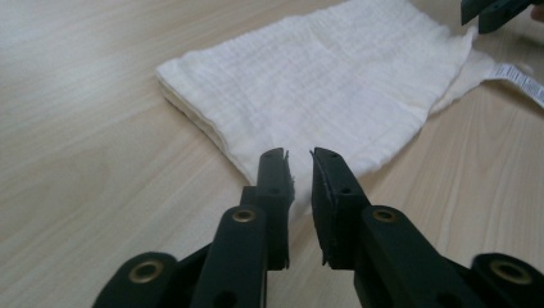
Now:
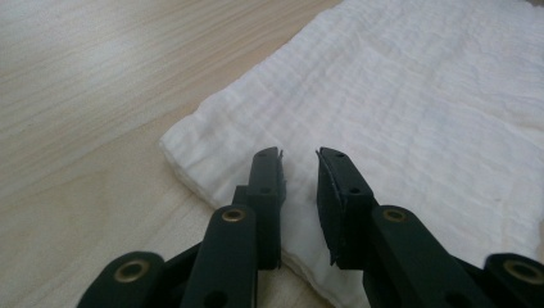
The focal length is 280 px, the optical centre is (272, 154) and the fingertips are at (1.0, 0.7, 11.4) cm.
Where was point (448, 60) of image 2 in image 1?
[376, 61]
